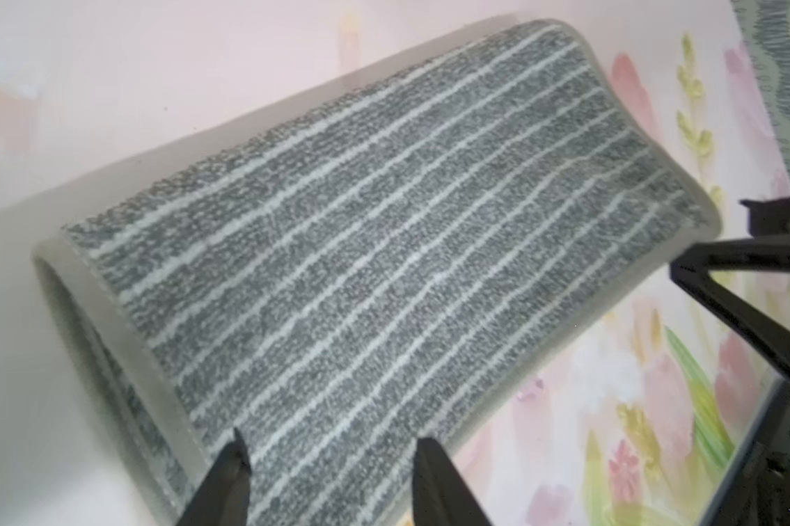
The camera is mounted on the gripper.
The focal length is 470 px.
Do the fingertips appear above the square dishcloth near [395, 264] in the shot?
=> no
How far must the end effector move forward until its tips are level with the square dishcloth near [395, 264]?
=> 0.09 m
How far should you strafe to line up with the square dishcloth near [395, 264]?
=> right by 0.02 m
